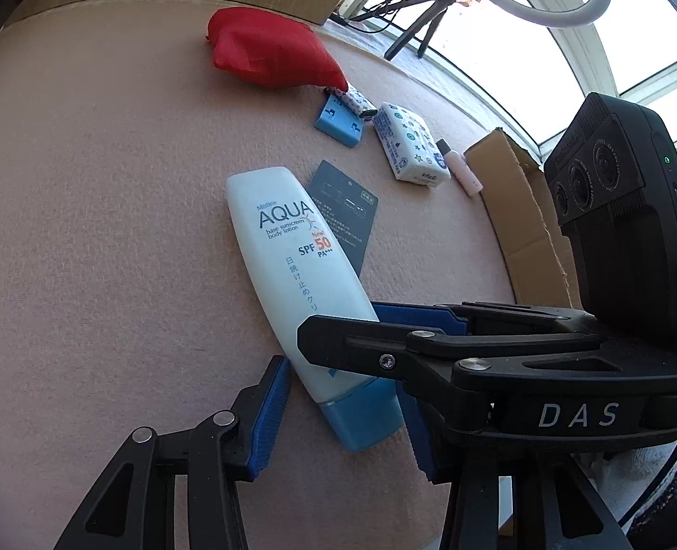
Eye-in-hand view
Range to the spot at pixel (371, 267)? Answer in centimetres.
17.5
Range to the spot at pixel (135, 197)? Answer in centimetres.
11.4
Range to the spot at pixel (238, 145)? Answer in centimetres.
15.5
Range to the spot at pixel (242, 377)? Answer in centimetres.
11.6
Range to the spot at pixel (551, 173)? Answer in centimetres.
11.6
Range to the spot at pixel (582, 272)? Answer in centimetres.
9.8
